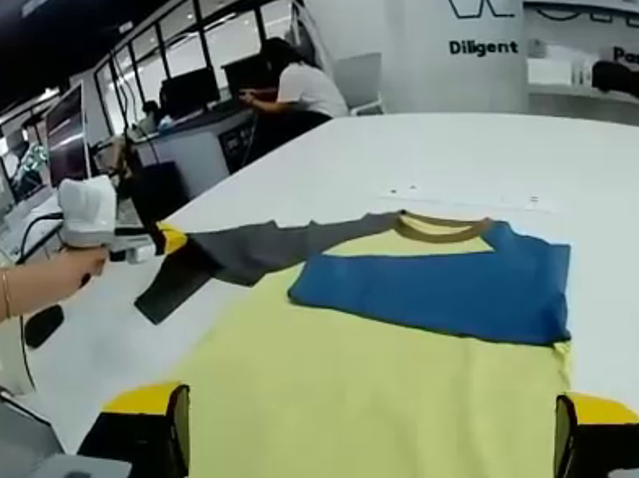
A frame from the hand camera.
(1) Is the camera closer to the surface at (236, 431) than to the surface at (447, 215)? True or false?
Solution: true
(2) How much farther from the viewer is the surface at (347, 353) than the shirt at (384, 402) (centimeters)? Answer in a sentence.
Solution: I'd say 5.3 centimetres.
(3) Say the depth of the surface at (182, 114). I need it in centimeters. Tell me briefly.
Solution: Depth: 257.8 centimetres.
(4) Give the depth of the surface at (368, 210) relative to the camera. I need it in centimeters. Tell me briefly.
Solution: Roughly 52.6 centimetres from the viewpoint.
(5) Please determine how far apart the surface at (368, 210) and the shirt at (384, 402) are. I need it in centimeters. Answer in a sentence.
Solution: It comes to 33.3 centimetres.
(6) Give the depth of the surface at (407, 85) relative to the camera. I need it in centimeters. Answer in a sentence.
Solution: I'd estimate 247.0 centimetres.
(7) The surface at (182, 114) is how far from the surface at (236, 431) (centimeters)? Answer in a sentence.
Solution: I get 283.3 centimetres.
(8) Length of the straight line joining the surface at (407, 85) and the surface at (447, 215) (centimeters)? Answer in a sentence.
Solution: It's about 239.0 centimetres.
